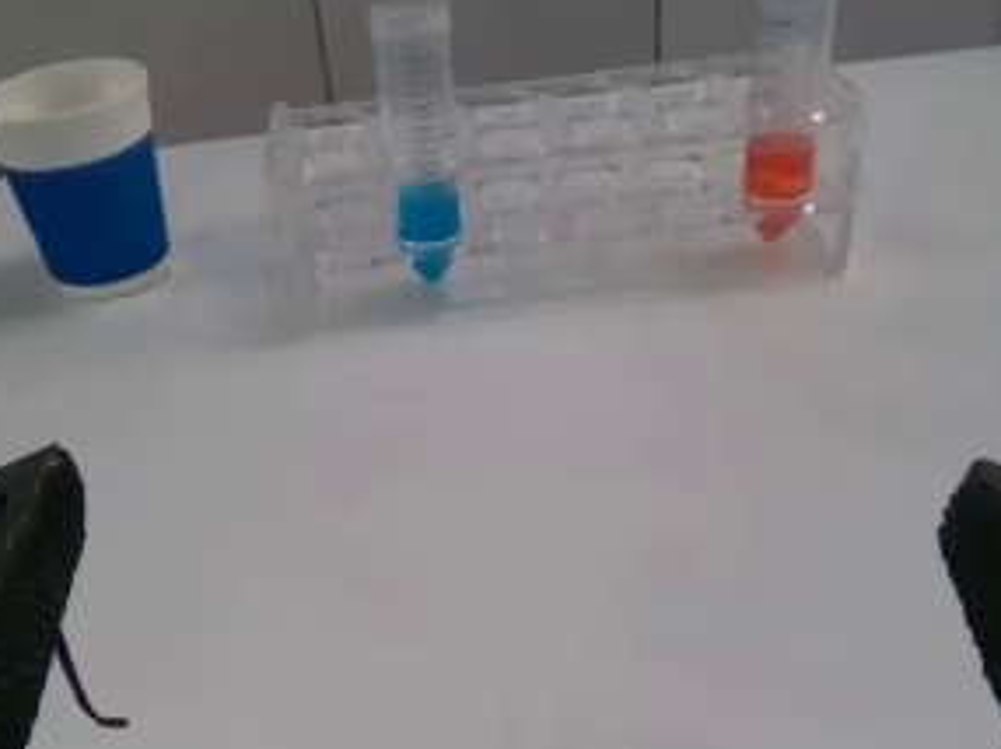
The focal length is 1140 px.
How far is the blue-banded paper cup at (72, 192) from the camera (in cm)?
52.4
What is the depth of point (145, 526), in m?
0.401
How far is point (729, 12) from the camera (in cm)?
126.1
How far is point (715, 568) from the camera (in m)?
0.351
